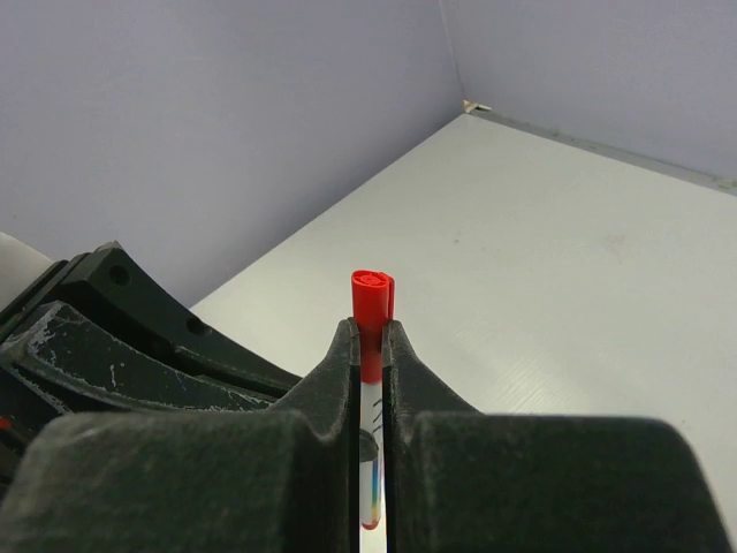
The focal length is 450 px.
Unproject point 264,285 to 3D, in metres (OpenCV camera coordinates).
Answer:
(-0.158, 0.004, 0.639)

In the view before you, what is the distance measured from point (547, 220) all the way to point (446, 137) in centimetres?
27.0

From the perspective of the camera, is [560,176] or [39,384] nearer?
[39,384]

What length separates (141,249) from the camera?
630mm

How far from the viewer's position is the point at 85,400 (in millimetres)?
132

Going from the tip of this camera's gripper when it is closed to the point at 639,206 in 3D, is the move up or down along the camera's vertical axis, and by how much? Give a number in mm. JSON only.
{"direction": "up", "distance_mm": 100}

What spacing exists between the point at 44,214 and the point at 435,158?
1.753 feet

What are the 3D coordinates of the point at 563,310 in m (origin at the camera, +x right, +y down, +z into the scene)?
(0.184, 0.027, 0.442)

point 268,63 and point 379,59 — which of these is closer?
point 268,63

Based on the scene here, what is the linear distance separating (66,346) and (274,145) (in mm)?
569

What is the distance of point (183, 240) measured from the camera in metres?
0.653

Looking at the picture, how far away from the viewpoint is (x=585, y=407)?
0.373 metres

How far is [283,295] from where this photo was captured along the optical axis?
60.7cm

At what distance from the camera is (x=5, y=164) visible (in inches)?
19.96

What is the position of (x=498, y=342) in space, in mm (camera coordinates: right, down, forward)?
(120, 59, 444)

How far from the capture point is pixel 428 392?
8.7 cm

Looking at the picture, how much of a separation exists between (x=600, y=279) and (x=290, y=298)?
368 millimetres

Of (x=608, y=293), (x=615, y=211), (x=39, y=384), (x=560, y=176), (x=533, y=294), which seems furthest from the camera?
(x=560, y=176)

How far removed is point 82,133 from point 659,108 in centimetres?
67.4

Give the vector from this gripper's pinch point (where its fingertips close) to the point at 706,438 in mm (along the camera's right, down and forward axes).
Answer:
(244, 99, 179)

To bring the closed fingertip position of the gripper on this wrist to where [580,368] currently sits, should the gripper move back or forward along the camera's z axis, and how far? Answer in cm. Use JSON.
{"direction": "forward", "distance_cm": 24.7}

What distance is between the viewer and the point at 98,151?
54.7 cm

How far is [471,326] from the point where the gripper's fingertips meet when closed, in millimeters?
334

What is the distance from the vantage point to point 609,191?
20.74 inches

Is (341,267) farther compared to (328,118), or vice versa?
(328,118)

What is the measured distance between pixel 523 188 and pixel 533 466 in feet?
1.950

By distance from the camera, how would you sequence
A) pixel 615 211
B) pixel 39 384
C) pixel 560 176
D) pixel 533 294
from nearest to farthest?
pixel 39 384, pixel 533 294, pixel 615 211, pixel 560 176
